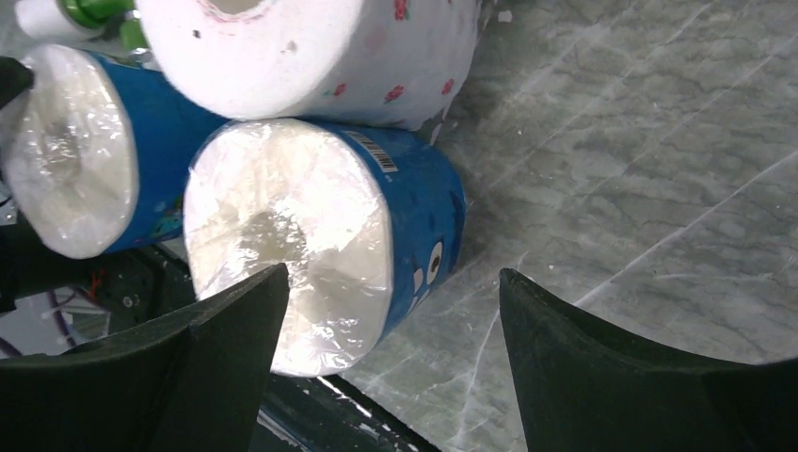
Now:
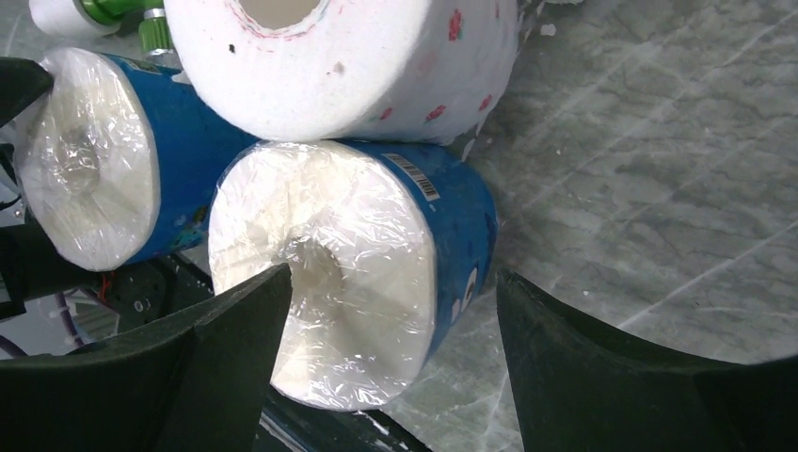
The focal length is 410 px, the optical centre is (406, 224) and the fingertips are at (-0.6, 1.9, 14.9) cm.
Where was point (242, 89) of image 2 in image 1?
[207, 72]
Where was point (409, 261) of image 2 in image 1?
[365, 227]
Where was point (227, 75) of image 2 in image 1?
[194, 59]
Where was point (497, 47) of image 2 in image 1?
[452, 31]
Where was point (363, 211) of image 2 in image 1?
[323, 183]
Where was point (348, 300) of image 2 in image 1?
[312, 268]
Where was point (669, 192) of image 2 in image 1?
[623, 166]
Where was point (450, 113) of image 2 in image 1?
[410, 94]
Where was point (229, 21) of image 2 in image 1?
[193, 8]
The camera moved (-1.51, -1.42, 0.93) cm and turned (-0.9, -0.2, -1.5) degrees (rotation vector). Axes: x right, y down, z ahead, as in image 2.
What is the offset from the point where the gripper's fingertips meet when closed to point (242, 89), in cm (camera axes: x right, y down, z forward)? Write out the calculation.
Match in image 1: (207, 72)
Lens distortion: small
With the camera's turn undone = (207, 72) rotated by (0.9, 0.2, 1.5) degrees = (212, 60)
Parallax in x = 212 - 242 = -30 px
Pixels from centre = 212 - 406 = -194 px
Depth = (focal length * move right - pixels from centre * move ahead) / parallax = (410 * (-1.51) - (-194) * 0.93) / (-30) = (-619.1 - (-180.42)) / (-30) = -438.68 / (-30) = 14.6 cm
Right of the camera = (x - centre x) * depth / focal length = (242 - 406) * 14.6 / 410 = -5.8 cm
Down from the camera = (y - centre y) * depth / focal length = (89 - 224) * 14.6 / 410 = -4.8 cm
From the fingertips = (right, down, depth) - fingertips = (-5.8, -4.8, 14.6) - (-0.6, 1.9, 14.9) = (-5.2, -6.7, -0.3) cm
Between the fingers? no
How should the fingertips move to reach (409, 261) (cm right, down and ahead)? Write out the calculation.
Match in image 1: (365, 227)
Lens distortion: small
With the camera's turn undone = (365, 227) rotated by (0.9, 0.2, 1.5) degrees = (366, 220)
Parallax in x = 366 - 409 = -43 px
Pixels from centre = 366 - 406 = -40 px
Depth = (focal length * move right - pixels from centre * move ahead) / parallax = (410 * (-1.51) - (-40) * 0.93) / (-43) = (-619.1 - (-37.2)) / (-43) = -581.9 / (-43) = 13.5 cm
Right of the camera = (x - centre x) * depth / focal length = (409 - 406) * 13.5 / 410 = 0.1 cm
Down from the camera = (y - centre y) * depth / focal length = (261 - 224) * 13.5 / 410 = 1.2 cm
From the fingertips = (right, down, depth) - fingertips = (0.1, 1.2, 13.5) - (-0.6, 1.9, 14.9) = (0.7, -0.7, -1.4) cm
Between the fingers? maybe
